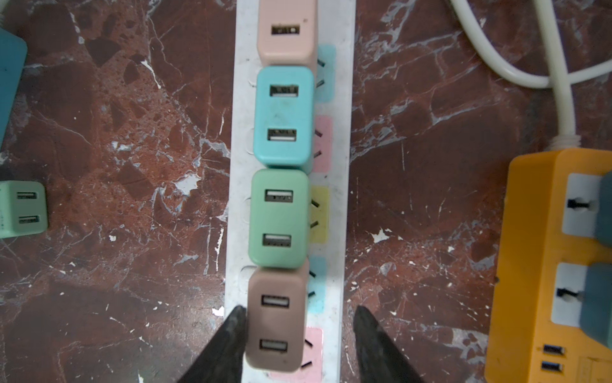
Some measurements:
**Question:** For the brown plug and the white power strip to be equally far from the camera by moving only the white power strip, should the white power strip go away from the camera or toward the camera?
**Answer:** Toward the camera.

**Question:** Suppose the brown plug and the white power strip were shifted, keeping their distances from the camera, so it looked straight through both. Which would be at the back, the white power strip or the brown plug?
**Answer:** The white power strip.

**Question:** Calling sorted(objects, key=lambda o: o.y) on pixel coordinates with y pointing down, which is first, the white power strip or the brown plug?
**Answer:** The white power strip.

